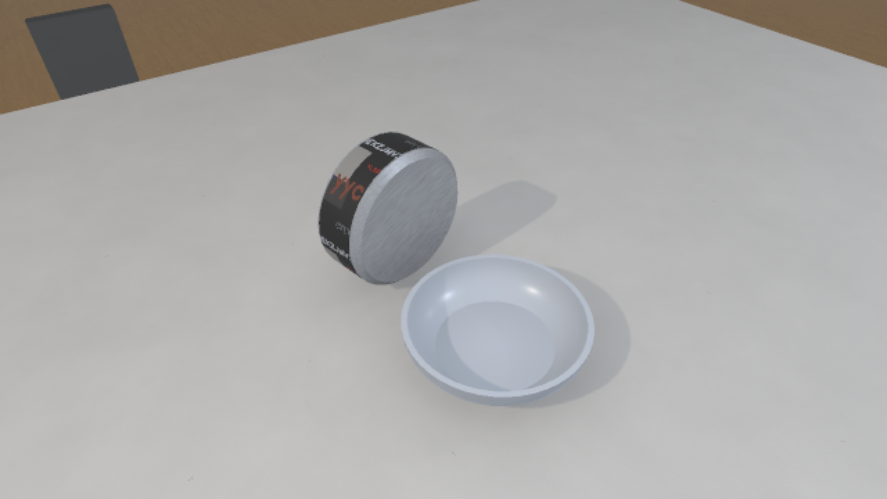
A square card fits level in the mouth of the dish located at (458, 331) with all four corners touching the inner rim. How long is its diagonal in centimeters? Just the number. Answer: 9.3
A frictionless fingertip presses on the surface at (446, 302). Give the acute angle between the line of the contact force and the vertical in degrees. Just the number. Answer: 38
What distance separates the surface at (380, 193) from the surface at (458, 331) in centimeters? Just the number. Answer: 8.7
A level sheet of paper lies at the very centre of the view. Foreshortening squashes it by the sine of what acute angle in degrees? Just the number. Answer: 40
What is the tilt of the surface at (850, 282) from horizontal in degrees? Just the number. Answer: 0
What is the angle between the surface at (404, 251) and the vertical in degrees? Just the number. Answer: 0
